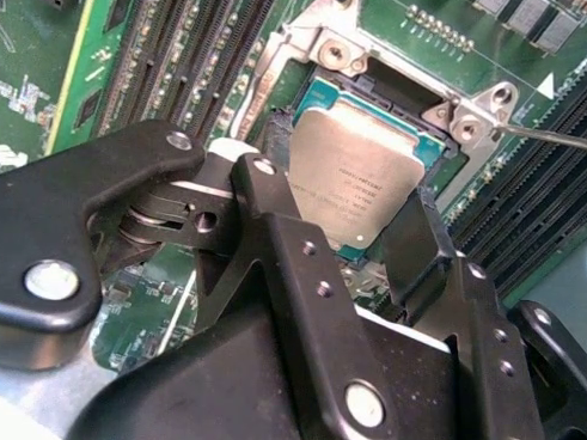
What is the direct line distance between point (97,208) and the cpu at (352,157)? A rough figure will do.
roughly 8cm
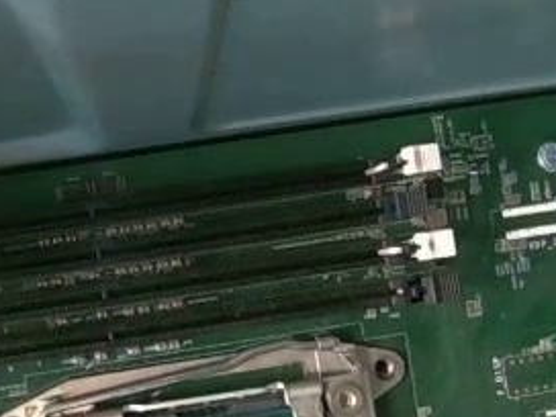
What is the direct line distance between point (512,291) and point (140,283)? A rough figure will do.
roughly 10cm
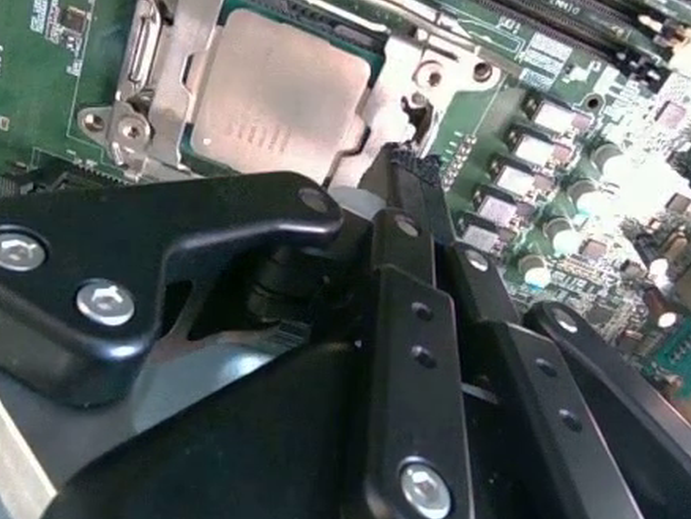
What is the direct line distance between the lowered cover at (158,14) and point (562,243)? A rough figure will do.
roughly 13cm
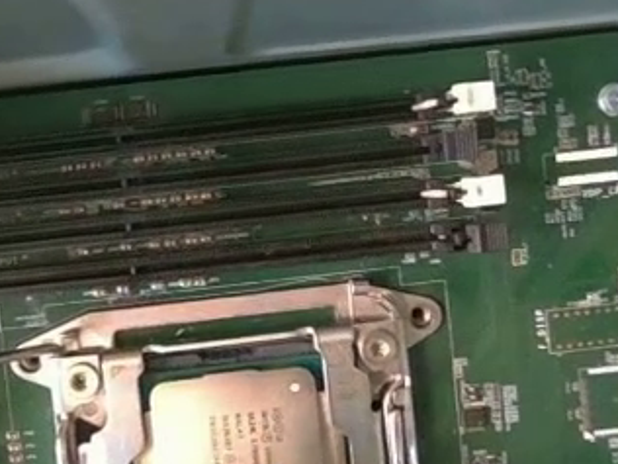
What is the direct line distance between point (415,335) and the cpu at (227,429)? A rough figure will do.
roughly 5cm
